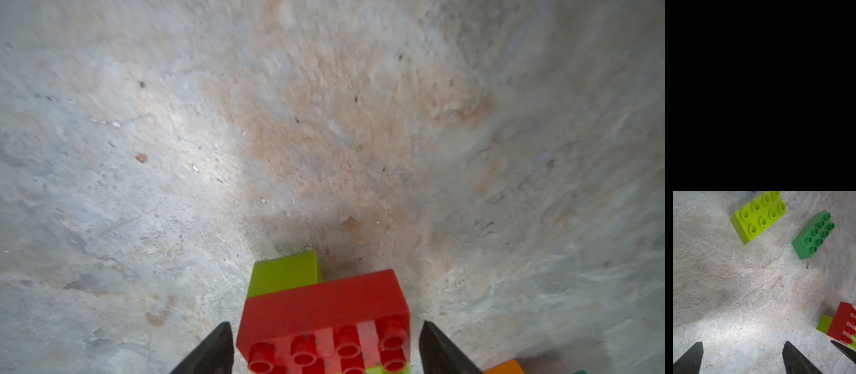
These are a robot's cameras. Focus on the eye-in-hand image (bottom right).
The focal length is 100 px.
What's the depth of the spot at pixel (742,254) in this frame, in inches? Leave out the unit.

5.1

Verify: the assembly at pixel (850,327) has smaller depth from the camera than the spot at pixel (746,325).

no

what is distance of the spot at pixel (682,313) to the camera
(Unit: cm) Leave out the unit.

9.7

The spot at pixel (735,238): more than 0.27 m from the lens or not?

no

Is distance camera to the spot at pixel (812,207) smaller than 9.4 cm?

no

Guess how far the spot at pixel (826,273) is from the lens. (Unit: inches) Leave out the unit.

8.8

